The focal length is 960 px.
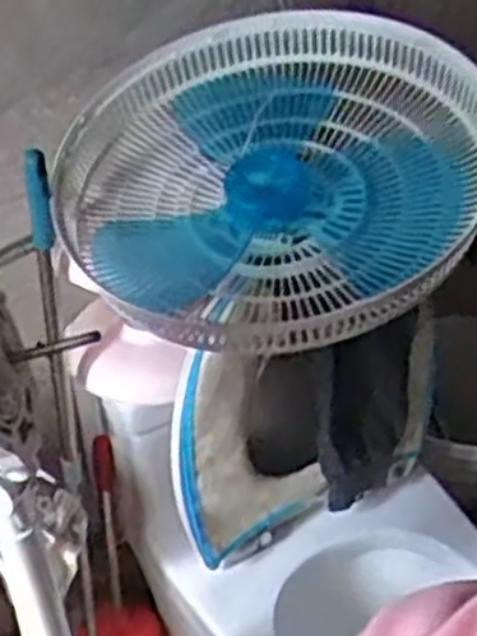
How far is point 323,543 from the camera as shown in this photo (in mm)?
1309

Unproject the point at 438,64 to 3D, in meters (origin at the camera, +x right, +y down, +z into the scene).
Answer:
(0.208, -0.264, 1.079)

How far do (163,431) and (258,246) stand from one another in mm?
287

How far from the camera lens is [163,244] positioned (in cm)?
102.6

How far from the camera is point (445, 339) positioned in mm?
1638

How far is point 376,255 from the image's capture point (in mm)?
975

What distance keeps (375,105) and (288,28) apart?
13.2 cm

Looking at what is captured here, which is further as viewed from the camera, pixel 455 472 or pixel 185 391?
pixel 455 472

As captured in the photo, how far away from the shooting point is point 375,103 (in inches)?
43.55

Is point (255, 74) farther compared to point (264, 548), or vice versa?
point (264, 548)

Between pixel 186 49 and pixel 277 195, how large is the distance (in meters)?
0.23

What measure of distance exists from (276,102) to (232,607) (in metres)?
0.66

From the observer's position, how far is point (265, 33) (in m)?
1.13

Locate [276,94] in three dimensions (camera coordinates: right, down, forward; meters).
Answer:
(0.041, -0.253, 1.151)

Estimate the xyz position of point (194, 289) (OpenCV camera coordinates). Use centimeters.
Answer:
(-4.6, -2.8, 100.5)

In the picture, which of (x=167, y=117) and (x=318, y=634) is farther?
(x=318, y=634)

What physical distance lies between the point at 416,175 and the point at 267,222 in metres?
0.16

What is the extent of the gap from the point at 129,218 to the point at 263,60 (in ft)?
0.88

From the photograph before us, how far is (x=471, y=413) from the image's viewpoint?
63.83 inches

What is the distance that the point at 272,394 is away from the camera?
125.4 cm

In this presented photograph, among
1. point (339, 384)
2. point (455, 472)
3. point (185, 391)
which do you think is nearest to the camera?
point (185, 391)

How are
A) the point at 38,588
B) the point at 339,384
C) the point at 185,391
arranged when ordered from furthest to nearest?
1. the point at 339,384
2. the point at 185,391
3. the point at 38,588

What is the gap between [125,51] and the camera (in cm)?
122.3
